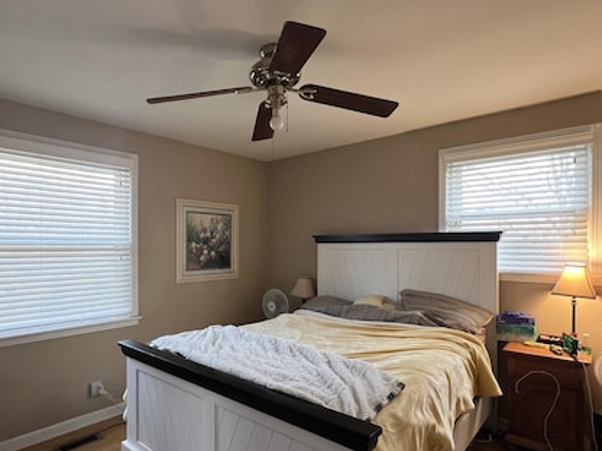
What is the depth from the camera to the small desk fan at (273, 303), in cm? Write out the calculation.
Edges: (273, 288), (273, 318)
Physical size across the line of sight ≈ 31.0 cm
Apparent size = 318 − 288 = 30 px
Focal length ≈ 380 px
Distance from the camera = focal length × physical size ÷ apparent size = 380 × 31.0 ÷ 30 = 392.7 cm
